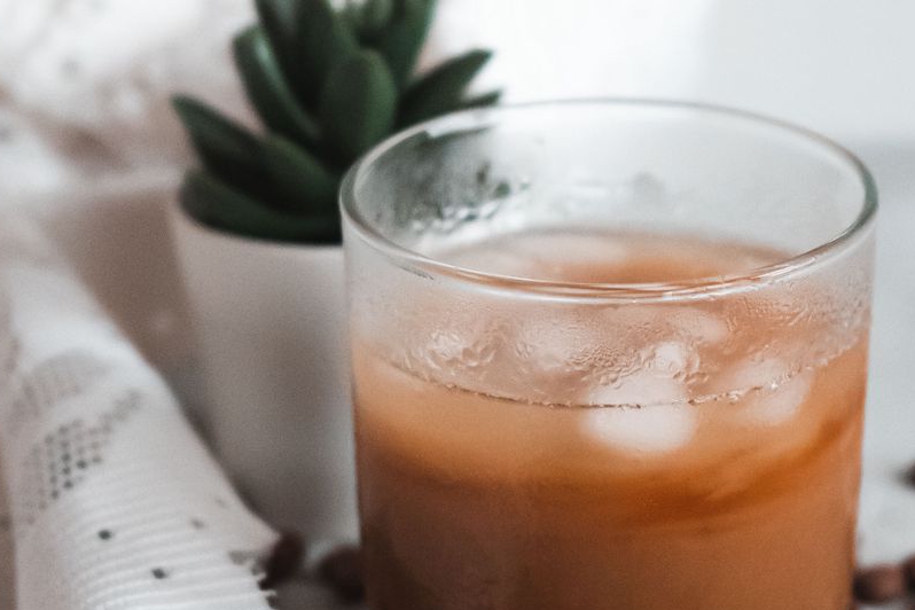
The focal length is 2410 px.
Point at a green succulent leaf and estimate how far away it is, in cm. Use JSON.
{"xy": [251, 213], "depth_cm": 43.4}
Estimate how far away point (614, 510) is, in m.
0.350
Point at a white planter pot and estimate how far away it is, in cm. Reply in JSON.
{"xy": [275, 372], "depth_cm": 44.5}
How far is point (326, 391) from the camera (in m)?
0.446
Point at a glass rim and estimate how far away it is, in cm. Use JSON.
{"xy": [608, 291], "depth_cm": 33.5}
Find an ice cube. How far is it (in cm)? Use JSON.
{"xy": [642, 414], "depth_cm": 34.3}
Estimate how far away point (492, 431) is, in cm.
34.9
